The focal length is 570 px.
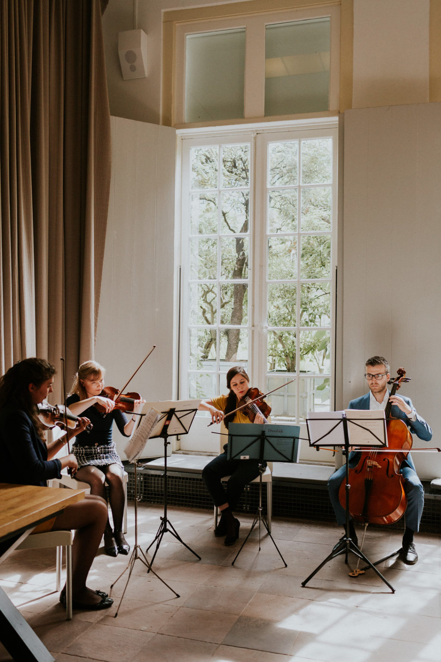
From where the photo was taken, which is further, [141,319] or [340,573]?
[141,319]

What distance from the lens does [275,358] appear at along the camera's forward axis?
455 cm

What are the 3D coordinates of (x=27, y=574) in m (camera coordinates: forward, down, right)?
(3.00, 1.27, -1.01)

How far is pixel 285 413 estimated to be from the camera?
4.52 meters

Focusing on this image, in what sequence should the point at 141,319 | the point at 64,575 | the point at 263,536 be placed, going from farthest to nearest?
1. the point at 141,319
2. the point at 263,536
3. the point at 64,575

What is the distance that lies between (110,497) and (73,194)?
220cm

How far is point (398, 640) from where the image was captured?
2369 mm

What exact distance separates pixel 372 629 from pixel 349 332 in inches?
83.3

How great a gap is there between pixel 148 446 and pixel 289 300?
1590 mm

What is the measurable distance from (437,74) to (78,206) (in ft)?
9.10

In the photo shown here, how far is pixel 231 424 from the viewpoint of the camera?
3217 millimetres

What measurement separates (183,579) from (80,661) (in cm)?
84

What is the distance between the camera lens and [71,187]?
13.8 feet

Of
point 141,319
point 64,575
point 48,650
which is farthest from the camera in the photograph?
point 141,319

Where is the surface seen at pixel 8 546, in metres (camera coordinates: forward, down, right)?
(2.13, 0.80, -0.79)

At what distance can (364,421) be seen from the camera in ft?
9.53

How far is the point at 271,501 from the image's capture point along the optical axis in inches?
150

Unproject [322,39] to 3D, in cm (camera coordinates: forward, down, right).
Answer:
(444, -226, 79)

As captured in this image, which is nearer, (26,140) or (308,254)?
(26,140)

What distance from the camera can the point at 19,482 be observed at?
8.04ft

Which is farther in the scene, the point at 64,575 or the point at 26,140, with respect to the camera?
the point at 26,140

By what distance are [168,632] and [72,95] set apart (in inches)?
143

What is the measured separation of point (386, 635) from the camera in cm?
241
